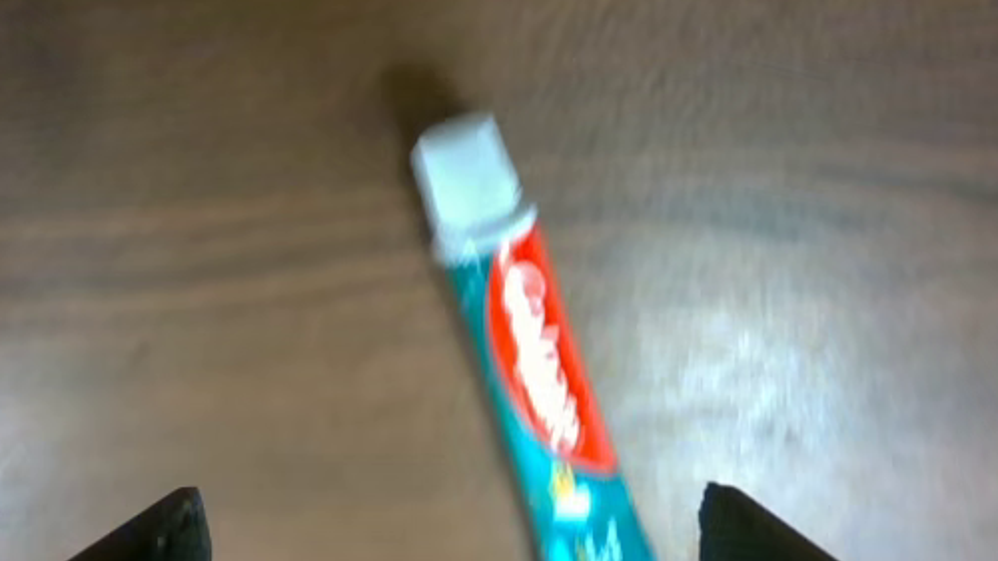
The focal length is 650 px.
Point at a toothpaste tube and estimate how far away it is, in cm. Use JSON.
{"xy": [593, 548], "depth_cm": 17.1}
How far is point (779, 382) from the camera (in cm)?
16.9
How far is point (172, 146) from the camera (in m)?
0.144
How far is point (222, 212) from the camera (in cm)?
15.0
